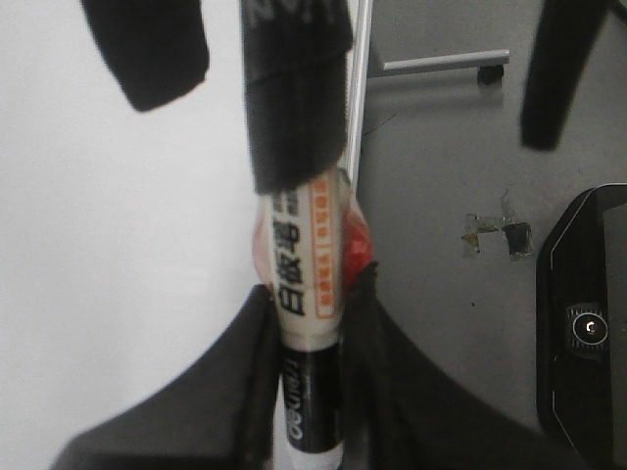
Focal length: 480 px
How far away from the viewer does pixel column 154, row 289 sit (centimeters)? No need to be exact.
approximately 31 centimetres

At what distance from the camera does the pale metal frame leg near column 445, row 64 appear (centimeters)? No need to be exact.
approximately 122 centimetres

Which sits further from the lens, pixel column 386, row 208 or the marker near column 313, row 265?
pixel column 386, row 208

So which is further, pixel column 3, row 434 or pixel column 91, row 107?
pixel column 91, row 107

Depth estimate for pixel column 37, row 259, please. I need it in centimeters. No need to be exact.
approximately 28 centimetres

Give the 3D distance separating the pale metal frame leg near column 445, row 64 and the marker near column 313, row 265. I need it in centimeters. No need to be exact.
approximately 123 centimetres

